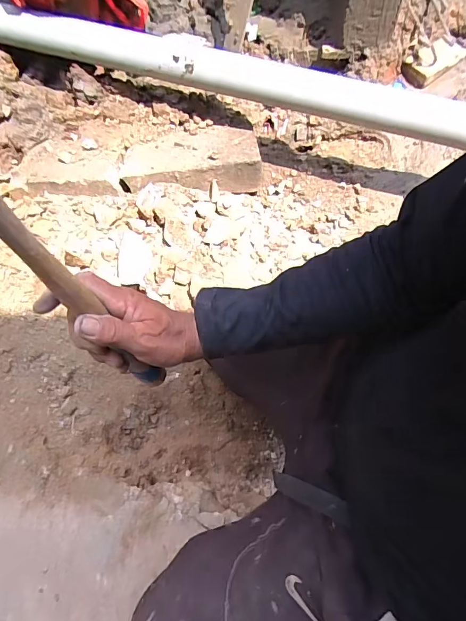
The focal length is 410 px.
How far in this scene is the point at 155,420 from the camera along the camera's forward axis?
79.8 centimetres

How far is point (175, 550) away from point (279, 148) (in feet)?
3.199

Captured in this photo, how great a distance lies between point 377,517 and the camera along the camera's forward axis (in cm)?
38.2

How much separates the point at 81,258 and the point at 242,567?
0.667 m

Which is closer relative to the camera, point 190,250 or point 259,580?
point 259,580

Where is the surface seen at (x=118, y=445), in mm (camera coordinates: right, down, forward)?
(-219, 258, 780)

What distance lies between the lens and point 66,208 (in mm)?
970

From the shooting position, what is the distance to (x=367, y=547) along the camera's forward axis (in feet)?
1.348

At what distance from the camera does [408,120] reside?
2.840ft

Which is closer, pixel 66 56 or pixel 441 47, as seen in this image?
pixel 66 56

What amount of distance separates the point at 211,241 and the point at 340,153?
49.6 cm

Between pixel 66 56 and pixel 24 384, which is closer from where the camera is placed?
pixel 24 384

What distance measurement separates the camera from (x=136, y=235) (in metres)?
0.909

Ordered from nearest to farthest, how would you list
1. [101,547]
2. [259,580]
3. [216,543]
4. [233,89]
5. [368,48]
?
[259,580] < [216,543] < [101,547] < [233,89] < [368,48]

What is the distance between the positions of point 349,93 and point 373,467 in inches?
30.99

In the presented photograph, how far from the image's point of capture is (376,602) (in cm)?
40.5

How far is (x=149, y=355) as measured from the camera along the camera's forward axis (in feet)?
1.205

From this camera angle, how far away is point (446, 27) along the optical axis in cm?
122.9

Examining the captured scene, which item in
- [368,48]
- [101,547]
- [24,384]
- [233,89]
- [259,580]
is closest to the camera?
[259,580]

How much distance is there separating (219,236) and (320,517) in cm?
62.6

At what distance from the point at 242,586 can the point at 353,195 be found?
2.966ft

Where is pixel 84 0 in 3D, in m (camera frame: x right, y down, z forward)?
(-0.351, -0.732, 0.961)

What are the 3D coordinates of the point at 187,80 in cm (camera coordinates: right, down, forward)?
(-10.5, -53.3, 94.2)
